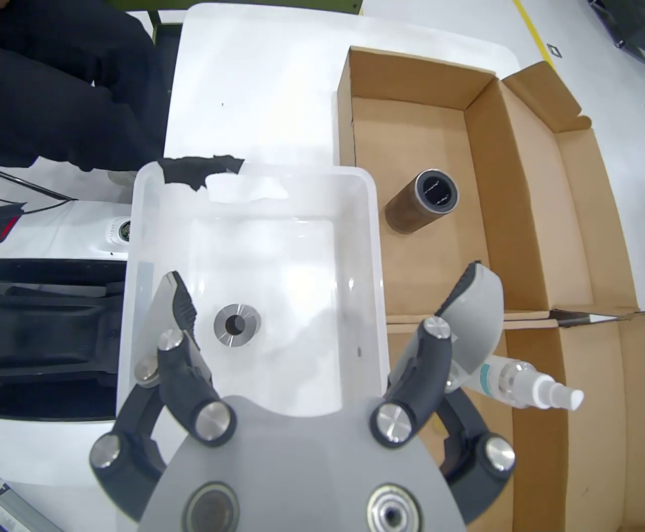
What width must the gripper clear to close on the dark cylindrical sleeve at 423,200, in mm? Reply in plain English.
51 mm wide.
In this picture, how far from the camera is the dark cylindrical sleeve at 423,200, in mm? Reply in plain English.
The dark cylindrical sleeve at 423,200 sits about 241 mm away.
I'd like the real length of the dark cylindrical sleeve at 423,200, please. [mm] Reply in plain English.
It measures roughly 84 mm.
What distance separates the small white spray bottle at 525,386 from the camera, in mm? Reply in plain English.
178 mm from the camera.
